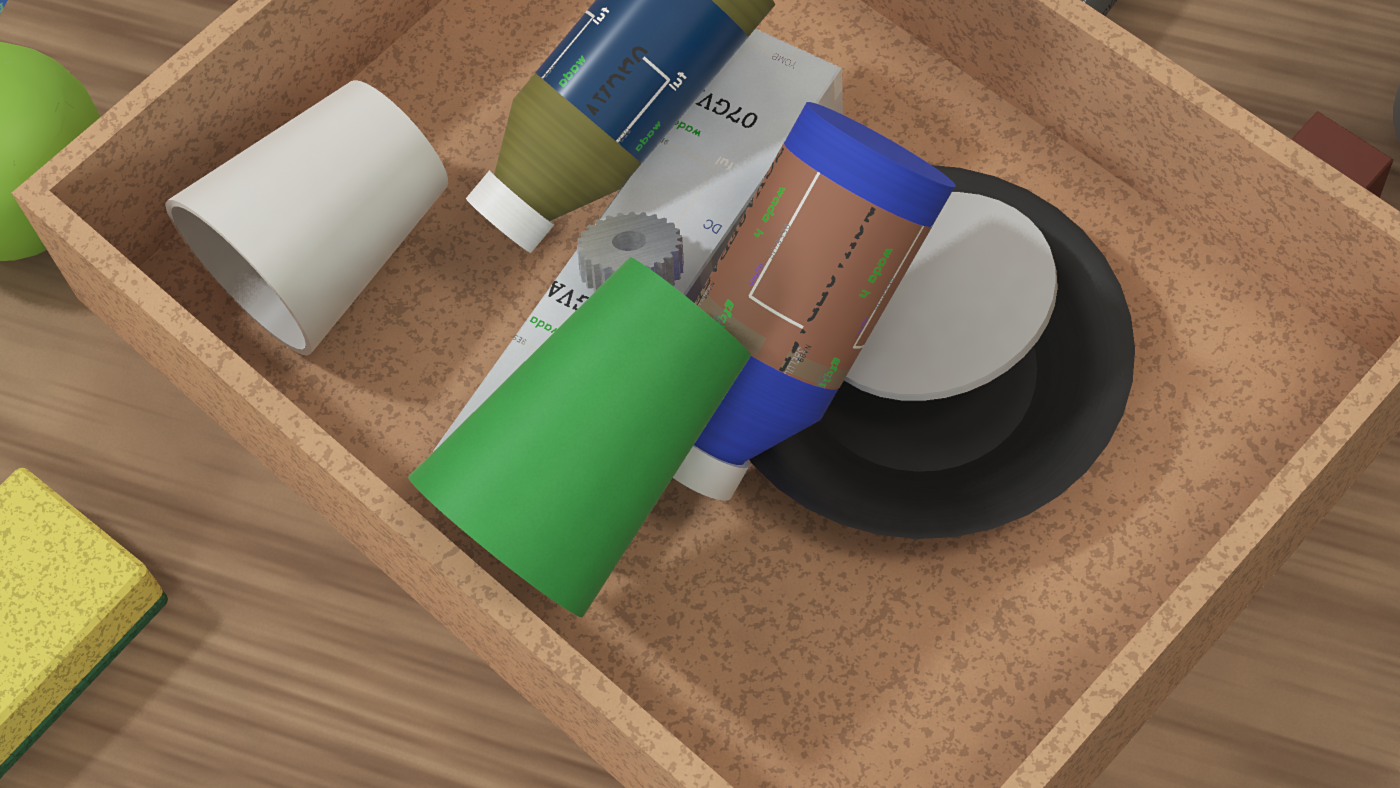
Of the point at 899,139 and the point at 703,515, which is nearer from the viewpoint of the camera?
the point at 703,515

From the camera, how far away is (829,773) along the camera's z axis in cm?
76.5

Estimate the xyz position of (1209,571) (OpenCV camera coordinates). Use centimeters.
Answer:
(15.6, 5.4, 71.1)

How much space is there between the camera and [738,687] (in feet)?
2.56

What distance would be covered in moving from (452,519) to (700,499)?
0.14 metres

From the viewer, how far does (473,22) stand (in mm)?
913

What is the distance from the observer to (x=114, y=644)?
79.7 cm

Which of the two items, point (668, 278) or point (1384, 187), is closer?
point (668, 278)

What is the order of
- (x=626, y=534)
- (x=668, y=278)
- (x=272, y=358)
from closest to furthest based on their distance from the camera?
(x=626, y=534) → (x=668, y=278) → (x=272, y=358)

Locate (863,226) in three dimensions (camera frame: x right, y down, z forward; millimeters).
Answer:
(52, -53, 740)

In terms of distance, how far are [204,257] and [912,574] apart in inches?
11.17

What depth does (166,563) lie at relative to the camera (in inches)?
32.24

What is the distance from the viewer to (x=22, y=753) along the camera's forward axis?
0.79 meters

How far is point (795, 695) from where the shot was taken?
0.78m

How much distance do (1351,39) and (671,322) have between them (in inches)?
13.06

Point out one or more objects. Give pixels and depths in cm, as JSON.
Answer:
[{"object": "gear", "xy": [630, 241], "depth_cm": 80.1}, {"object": "bottle", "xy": [606, 105], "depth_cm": 79.7}]

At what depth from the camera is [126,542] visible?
824mm

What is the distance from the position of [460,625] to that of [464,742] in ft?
0.13
